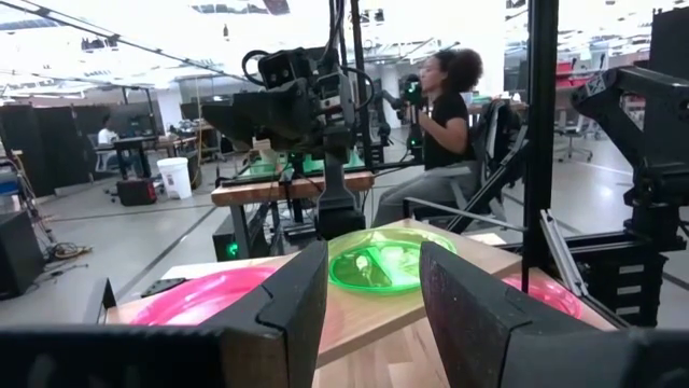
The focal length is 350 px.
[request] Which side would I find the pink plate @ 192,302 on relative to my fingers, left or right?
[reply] The pink plate @ 192,302? left.
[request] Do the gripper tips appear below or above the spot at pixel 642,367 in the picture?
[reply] The gripper tips appear above the spot at pixel 642,367 in the picture.
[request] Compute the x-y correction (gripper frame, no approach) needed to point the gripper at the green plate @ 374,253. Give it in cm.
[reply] Shift 2.1 cm right and 14.7 cm down.
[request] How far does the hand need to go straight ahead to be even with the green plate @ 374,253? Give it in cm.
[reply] 26.6 cm.
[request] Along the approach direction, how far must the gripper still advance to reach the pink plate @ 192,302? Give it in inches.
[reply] Around 6.9 in to go.
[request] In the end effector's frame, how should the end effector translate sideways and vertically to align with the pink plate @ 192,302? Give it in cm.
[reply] You'd move 15.6 cm left and 14.8 cm down.
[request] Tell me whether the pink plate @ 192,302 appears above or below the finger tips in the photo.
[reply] In the photo, the pink plate @ 192,302 is below the finger tips.
